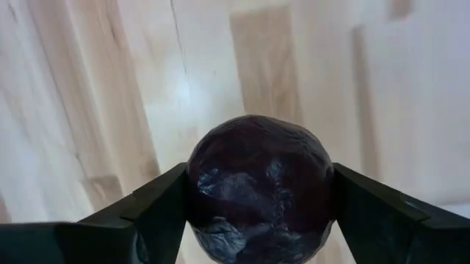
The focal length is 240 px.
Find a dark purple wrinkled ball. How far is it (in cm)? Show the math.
Position in the image: (260, 168)
Endpoints: (187, 189), (331, 189)
Apparent size = 331 - 187 = 144 px
Actual size: about 5.6 cm
Distance = focal length * actual size / apparent size = 240 * 5.6 / 144 = 9.3 cm
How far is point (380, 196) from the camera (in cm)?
7.3
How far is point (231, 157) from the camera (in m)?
0.088
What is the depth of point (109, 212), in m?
0.064
